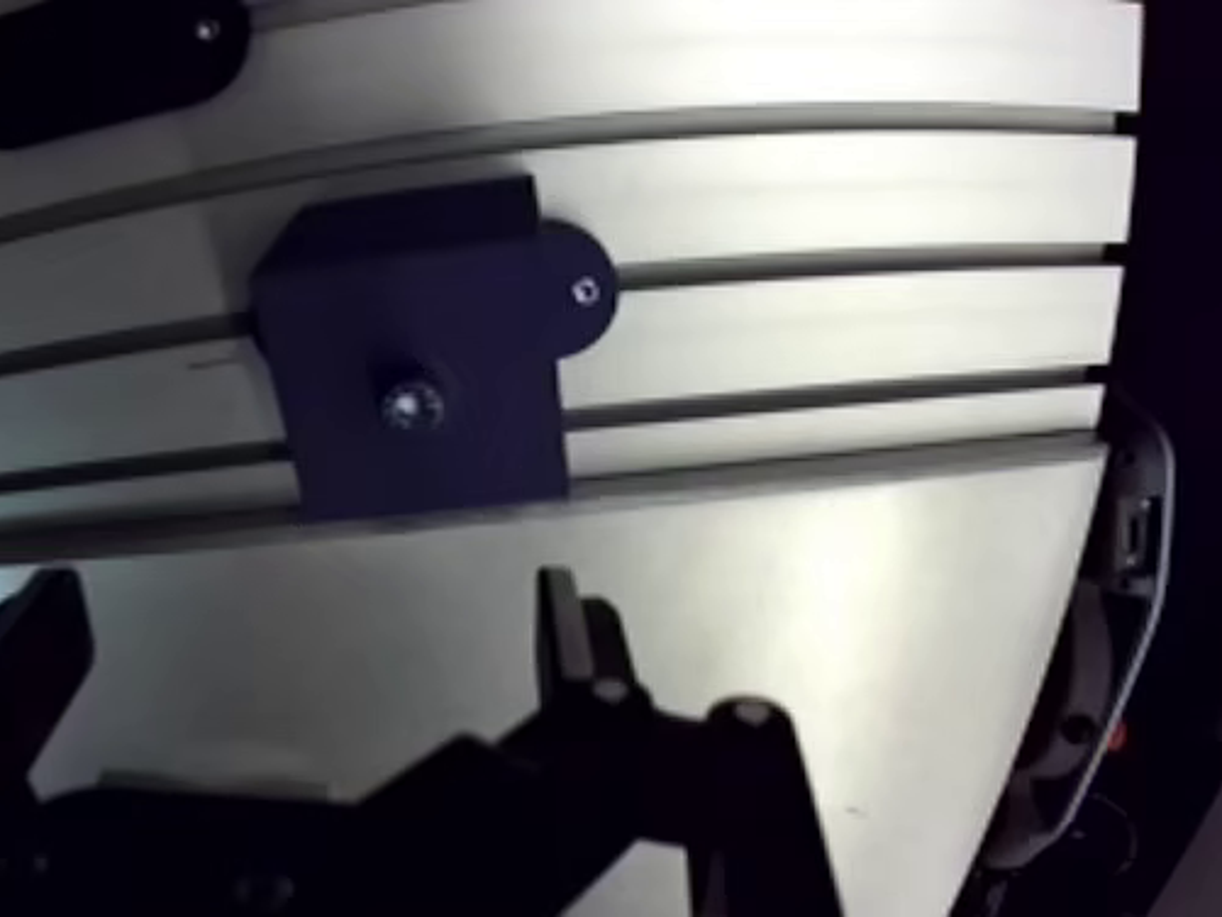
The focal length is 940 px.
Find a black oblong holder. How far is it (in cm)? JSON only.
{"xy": [428, 291], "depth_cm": 22.8}
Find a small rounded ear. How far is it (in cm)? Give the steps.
Location: (576, 267)
Edge pixels: (574, 228), (584, 347)
Size in pixels = sqrt((584 - 574)**2 + (347 - 228)**2) = 119 px
Physical size ~ 3.8 cm
Distance from the camera = focal length * physical size / size in pixels = 940 * 3.8 / 119 = 30.0 cm
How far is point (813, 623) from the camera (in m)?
0.36
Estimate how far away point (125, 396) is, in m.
0.32
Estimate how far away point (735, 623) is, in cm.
35.9
